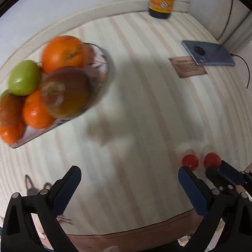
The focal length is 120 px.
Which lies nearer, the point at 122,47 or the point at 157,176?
the point at 157,176

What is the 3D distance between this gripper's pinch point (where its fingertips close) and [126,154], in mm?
43

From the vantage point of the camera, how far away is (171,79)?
18.4 centimetres

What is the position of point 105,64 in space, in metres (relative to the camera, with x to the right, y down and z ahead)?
(-0.031, -0.094, 0.162)

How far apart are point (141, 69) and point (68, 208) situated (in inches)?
11.21

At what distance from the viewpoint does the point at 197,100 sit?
0.177 meters

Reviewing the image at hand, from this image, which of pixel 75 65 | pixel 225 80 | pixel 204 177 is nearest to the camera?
pixel 75 65

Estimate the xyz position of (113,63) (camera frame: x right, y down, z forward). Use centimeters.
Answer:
(-2.4, -11.1, 19.2)

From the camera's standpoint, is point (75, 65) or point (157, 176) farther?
point (157, 176)

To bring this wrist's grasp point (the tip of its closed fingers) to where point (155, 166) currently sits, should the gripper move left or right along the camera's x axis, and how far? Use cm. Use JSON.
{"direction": "right", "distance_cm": 4.0}

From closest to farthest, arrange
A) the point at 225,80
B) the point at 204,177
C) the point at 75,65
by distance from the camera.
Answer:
the point at 75,65 < the point at 204,177 < the point at 225,80

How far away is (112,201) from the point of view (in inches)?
6.36

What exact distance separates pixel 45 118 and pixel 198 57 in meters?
0.293

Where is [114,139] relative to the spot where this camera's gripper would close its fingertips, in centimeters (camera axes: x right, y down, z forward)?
(-2.0, -2.1, 4.6)

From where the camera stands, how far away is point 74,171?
0.094m

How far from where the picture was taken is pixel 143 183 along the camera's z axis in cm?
16.4

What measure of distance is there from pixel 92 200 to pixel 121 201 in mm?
50

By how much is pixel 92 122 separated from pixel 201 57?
0.824 ft

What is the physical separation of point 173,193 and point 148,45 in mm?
274

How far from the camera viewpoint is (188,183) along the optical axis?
0.269 feet

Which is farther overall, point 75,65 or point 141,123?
point 141,123

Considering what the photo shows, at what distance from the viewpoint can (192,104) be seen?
17.7cm

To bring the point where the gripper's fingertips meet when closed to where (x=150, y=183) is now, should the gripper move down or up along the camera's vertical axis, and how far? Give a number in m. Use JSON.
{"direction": "down", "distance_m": 0.047}

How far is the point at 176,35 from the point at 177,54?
0.072m

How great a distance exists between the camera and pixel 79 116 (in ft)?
0.596

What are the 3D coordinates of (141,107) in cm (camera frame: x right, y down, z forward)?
(2.4, -2.9, 18.0)

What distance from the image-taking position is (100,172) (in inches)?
6.65
